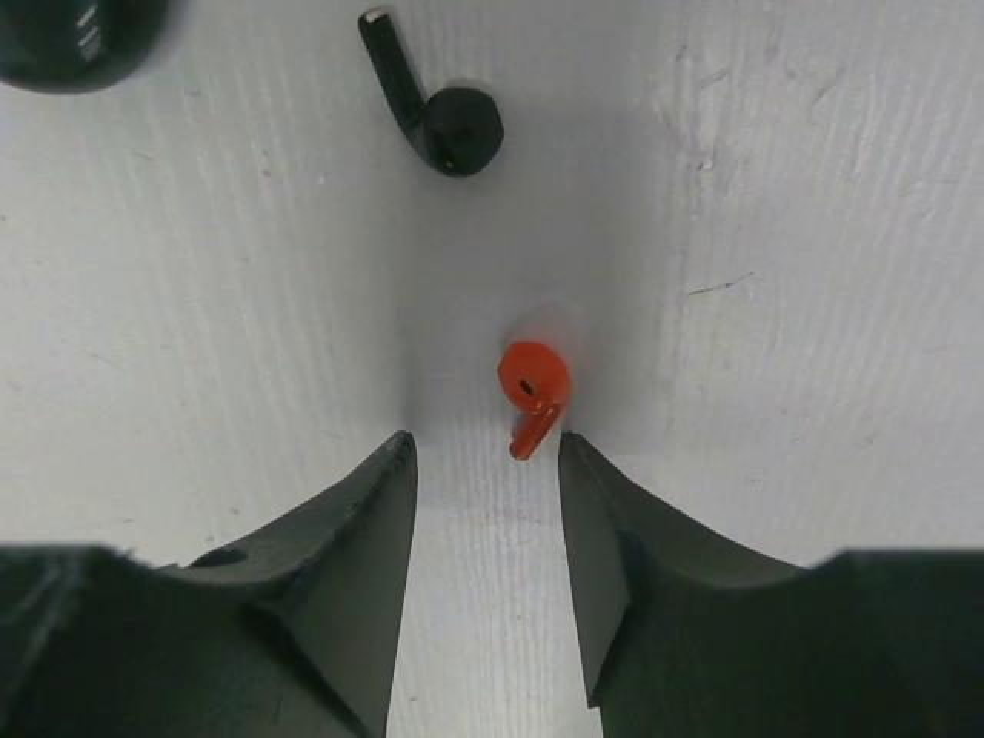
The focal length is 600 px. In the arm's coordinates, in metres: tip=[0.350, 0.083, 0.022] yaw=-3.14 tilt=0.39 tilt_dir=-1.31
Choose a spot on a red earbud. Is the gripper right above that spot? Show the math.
Red earbud: pixel (534, 392)
Where the gripper would land: (490, 436)
Offset right in the picture ≈ 0.011 m
Offset up in the picture ≈ 0.018 m
Picture right, in the arm's axes = (cos(yaw), sin(yaw)) = (cos(-3.14), sin(-3.14)) = (-1.000, -0.002)
Picture up, in the arm's axes = (-sin(yaw), cos(yaw)) = (0.002, -1.000)
Move = offset right · picture right + offset up · picture up = 0.011 · (-1.000, -0.002) + 0.018 · (0.002, -1.000) = (-0.011, -0.018) m
New position = tip + move = (0.350, 0.083) + (-0.011, -0.018) = (0.339, 0.065) m
Length of the move = √((-0.011)² + (-0.018)²) = 0.021 m
Lined up (within 0.02 m)? 0.021 ≥ 0.02, so no
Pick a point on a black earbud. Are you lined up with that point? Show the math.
Black earbud: pixel (438, 111)
Where the gripper would land: (490, 436)
Offset right in the picture ≈ -0.009 m
Offset up in the picture ≈ 0.077 m
Picture right, in the arm's axes = (cos(yaw), sin(yaw)) = (cos(-3.14), sin(-3.14)) = (-1.000, -0.002)
Picture up, in the arm's axes = (-sin(yaw), cos(yaw)) = (0.002, -1.000)
Move = offset right · picture right + offset up · picture up = -0.009 · (-1.000, -0.002) + 0.077 · (0.002, -1.000) = (0.009, -0.077) m
New position = tip + move = (0.350, 0.083) + (0.009, -0.077) = (0.359, 0.006) m
Length of the move = √(0.009² + (-0.077)²) = 0.078 m
Lined up (within 0.02 m)? 0.078 ≥ 0.02, so no
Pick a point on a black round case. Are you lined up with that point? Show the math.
Black round case: pixel (62, 28)
Where the gripper would land: (490, 436)
Offset right in the picture ≈ -0.069 m
Offset up in the picture ≈ 0.090 m
Picture right, in the arm's axes = (cos(yaw), sin(yaw)) = (cos(-3.14), sin(-3.14)) = (-1.000, -0.002)
Picture up, in the arm's axes = (-sin(yaw), cos(yaw)) = (0.002, -1.000)
Move = offset right · picture right + offset up · picture up = -0.069 · (-1.000, -0.002) + 0.090 · (0.002, -1.000) = (0.069, -0.090) m
New position = tip + move = (0.350, 0.083) + (0.069, -0.090) = (0.419, -0.007) m
Length of the move = √(0.069² + (-0.090)²) = 0.113 m
Lined up (within 0.02 m)? 0.113 ≥ 0.02, so no
